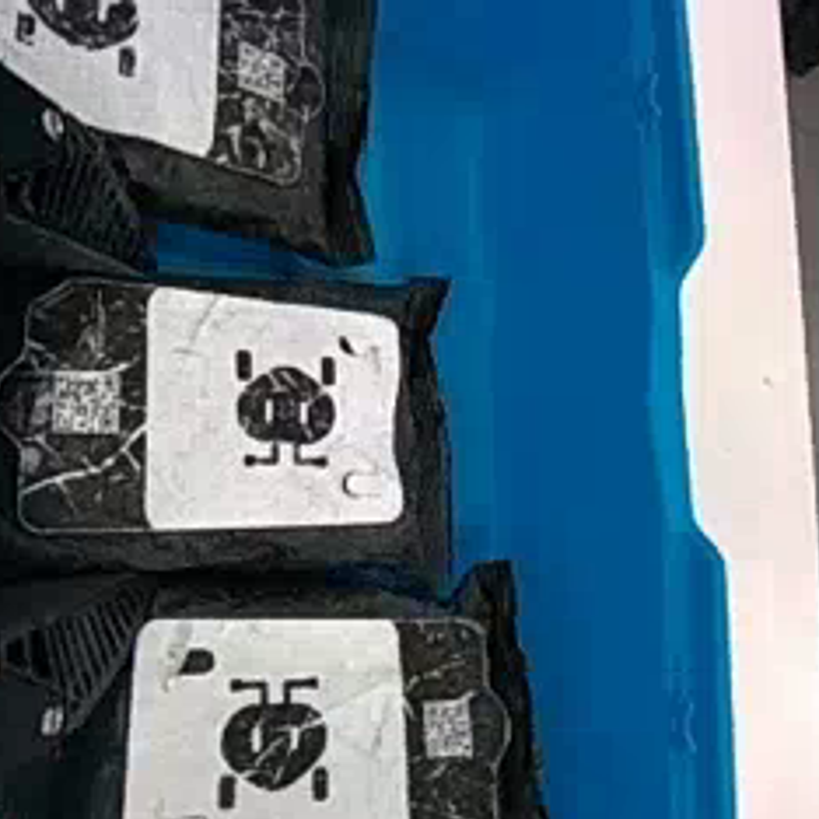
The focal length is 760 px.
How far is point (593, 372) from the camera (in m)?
0.231
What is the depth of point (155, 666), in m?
0.176
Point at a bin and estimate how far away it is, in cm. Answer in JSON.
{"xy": [533, 180], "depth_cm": 25.4}
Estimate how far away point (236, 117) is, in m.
0.199
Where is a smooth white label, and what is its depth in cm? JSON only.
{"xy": [267, 698], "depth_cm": 18.6}
